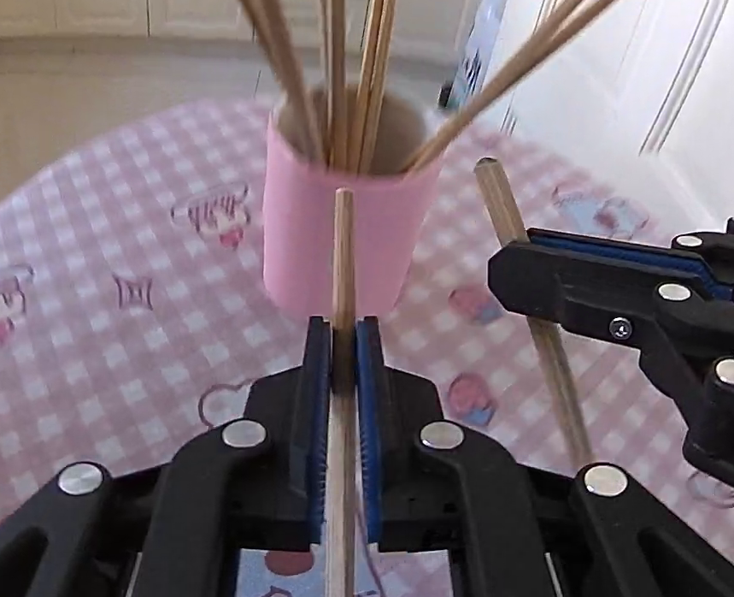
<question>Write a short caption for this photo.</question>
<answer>Two black robotic grippers hold wooden sticks near a pink cup.</answer>
<question>Judging by depth only, is the single chopstick at (342, 273) nearer to the viewer than pixel (73, 124)? Return JSON.</question>
<answer>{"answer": true}</answer>
<question>Okay, pixel (255, 463) versus pixel (192, 336): which one's closer to the camera? Return JSON.</question>
<answer>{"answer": "pixel (255, 463)"}</answer>
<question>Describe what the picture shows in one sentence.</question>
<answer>Two black grippers each hold a thin wooden stick over a table with a pink and white checked cover, where a pink cup holds more sticks.</answer>
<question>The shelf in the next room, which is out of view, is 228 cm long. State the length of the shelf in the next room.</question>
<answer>228 cm</answer>
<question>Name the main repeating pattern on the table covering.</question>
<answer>Gingham checks</answer>
